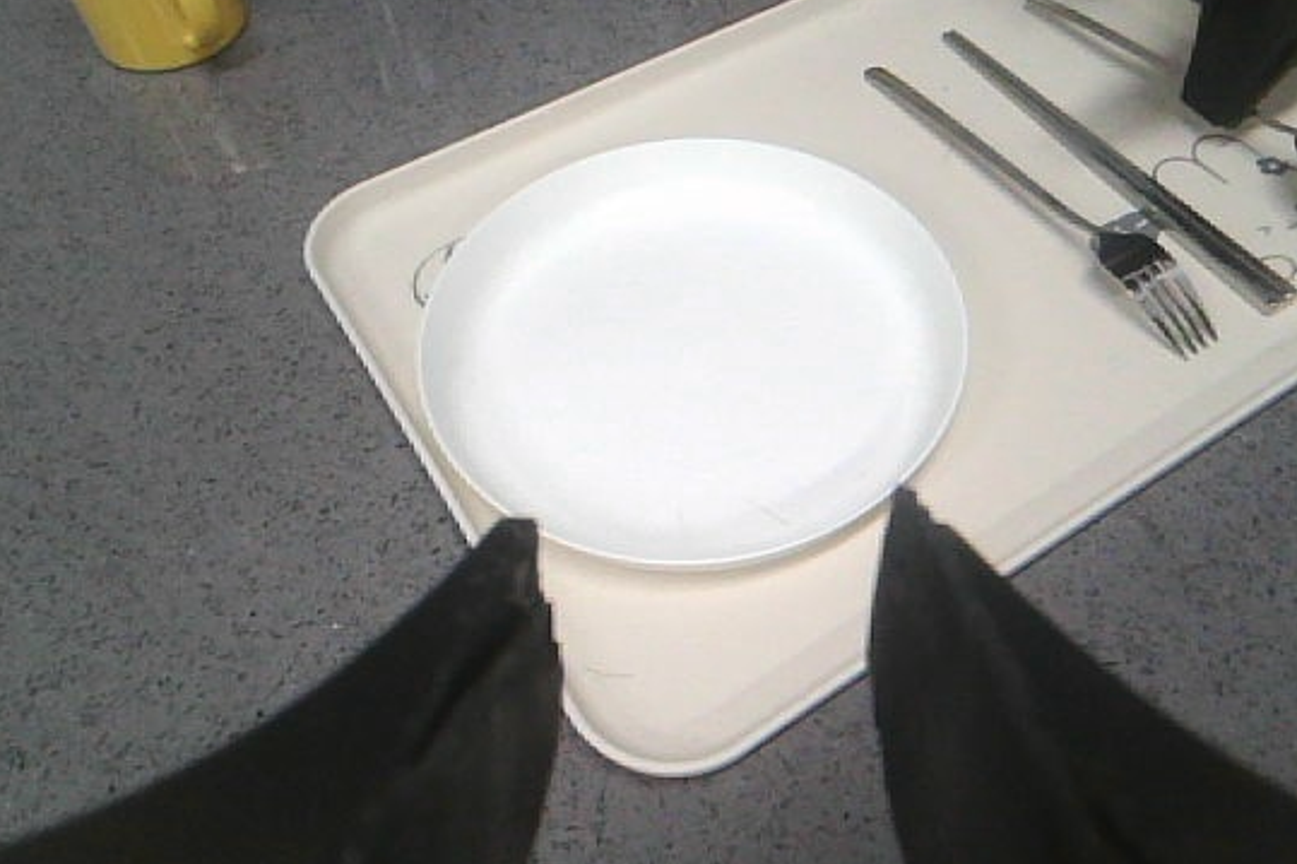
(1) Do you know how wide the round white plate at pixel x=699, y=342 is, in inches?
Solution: 7.1 inches
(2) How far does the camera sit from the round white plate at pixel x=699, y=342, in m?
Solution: 0.411 metres
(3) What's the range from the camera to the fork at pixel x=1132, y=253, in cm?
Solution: 41.3 centimetres
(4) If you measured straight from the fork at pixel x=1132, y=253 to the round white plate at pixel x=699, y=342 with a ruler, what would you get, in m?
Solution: 0.154 metres
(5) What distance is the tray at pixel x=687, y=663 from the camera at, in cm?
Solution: 33.9 centimetres
